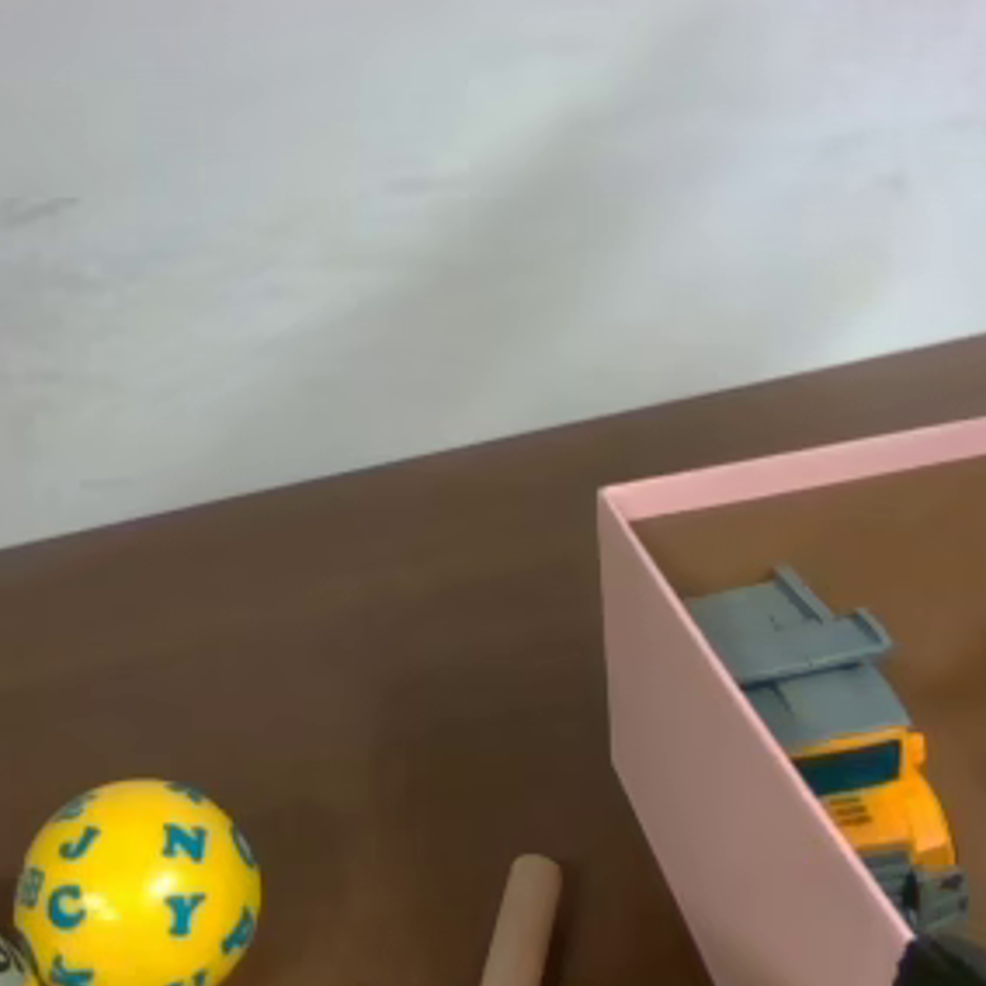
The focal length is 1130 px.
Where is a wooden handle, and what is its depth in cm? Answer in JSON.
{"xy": [532, 890], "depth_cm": 31.4}
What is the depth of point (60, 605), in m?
0.542
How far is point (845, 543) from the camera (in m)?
0.334
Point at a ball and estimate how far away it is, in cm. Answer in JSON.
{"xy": [137, 880], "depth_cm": 28.1}
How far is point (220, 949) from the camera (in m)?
0.295
